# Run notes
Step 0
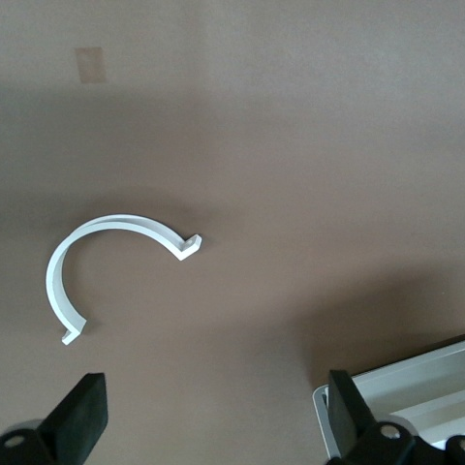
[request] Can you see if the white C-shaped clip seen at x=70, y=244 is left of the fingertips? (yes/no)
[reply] Yes
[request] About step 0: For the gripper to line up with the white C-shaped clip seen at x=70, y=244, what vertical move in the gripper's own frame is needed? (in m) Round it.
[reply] 0.03 meters up
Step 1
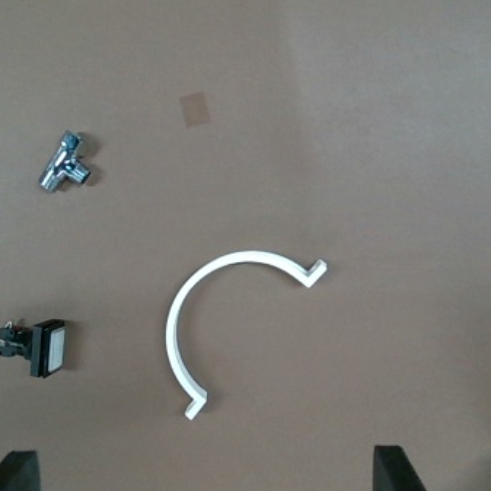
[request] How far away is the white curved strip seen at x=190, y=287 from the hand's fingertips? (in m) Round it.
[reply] 0.38 meters
